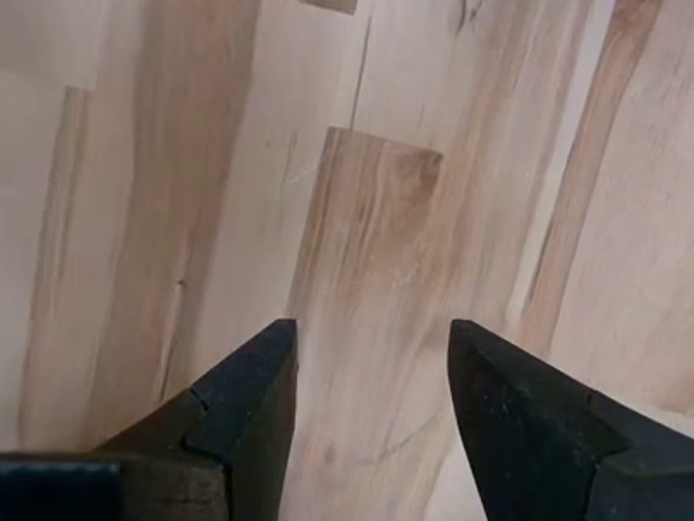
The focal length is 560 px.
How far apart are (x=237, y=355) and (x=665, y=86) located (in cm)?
18.8

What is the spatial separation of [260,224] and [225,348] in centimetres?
5.1

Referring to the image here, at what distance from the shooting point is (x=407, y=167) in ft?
0.673

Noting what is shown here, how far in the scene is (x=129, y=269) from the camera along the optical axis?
21.3 cm

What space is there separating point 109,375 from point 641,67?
0.231 meters

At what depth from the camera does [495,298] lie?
0.213m

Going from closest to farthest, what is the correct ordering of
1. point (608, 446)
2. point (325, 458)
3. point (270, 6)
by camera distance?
point (608, 446)
point (270, 6)
point (325, 458)

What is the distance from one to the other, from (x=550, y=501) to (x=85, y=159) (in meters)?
0.197

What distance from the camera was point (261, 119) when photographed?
0.666 feet

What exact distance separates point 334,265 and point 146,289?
0.242ft

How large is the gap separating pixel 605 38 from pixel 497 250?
8.3 centimetres

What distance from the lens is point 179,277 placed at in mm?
213

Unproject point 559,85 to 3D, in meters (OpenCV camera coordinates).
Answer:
(0.076, -0.063, 0.199)

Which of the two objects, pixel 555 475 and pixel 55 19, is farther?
pixel 55 19

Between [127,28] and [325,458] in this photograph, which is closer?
[127,28]

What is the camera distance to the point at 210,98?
20.2cm

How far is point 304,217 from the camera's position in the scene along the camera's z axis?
0.685 feet

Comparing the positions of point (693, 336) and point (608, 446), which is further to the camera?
point (693, 336)

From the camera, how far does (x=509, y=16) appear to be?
19.5cm

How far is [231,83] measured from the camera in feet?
0.659

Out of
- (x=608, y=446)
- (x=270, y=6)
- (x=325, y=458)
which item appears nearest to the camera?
(x=608, y=446)

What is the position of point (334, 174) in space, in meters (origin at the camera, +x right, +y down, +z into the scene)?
(-0.005, -0.032, 0.206)

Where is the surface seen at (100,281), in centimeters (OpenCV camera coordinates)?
(-9.6, 0.8, 21.4)
